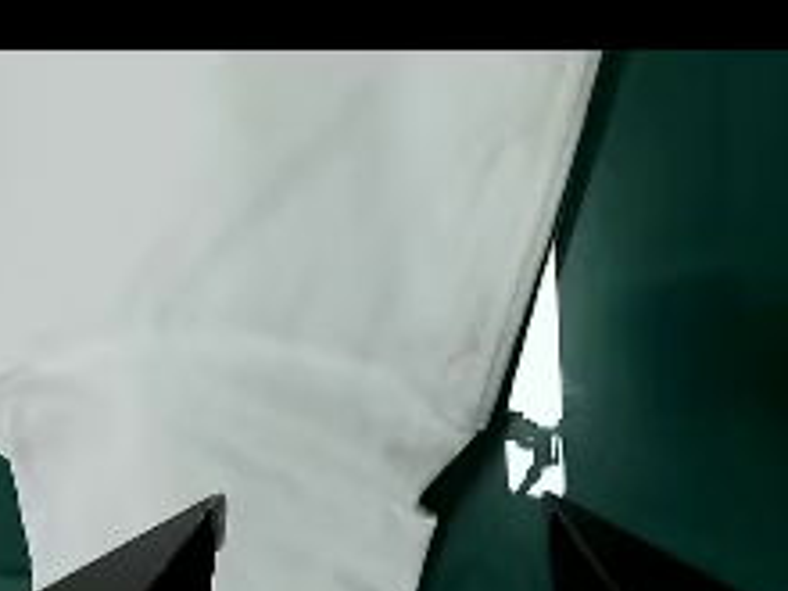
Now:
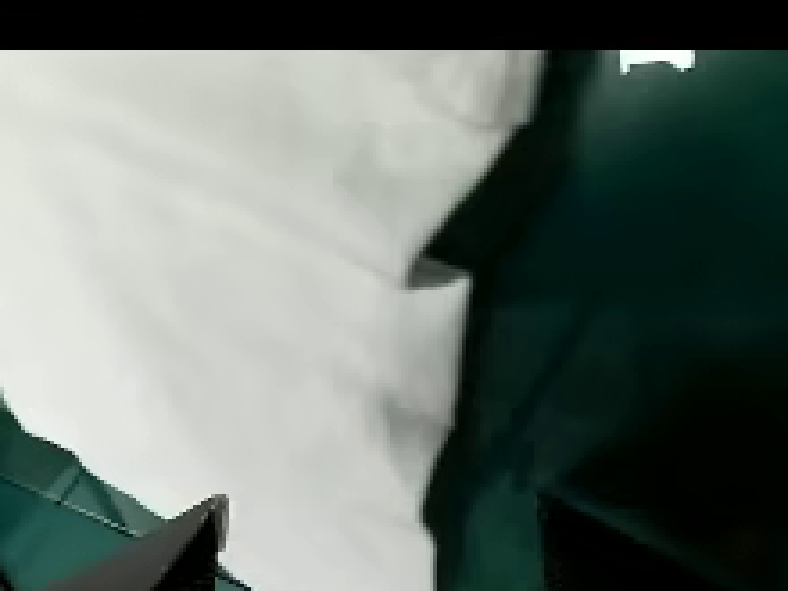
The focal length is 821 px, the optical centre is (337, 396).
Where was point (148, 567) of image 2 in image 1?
on the gripper
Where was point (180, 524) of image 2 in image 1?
on the gripper
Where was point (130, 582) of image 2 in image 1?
on the gripper
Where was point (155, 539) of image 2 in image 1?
on the gripper
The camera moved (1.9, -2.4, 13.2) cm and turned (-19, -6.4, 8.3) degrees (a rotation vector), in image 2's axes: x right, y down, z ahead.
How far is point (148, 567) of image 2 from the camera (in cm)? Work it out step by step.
Match in image 1: it moves with the camera, so can't triangulate
Depth ~ 13.0 cm
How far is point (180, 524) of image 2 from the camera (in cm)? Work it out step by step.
Match in image 1: it moves with the camera, so can't triangulate
Depth ~ 14.9 cm
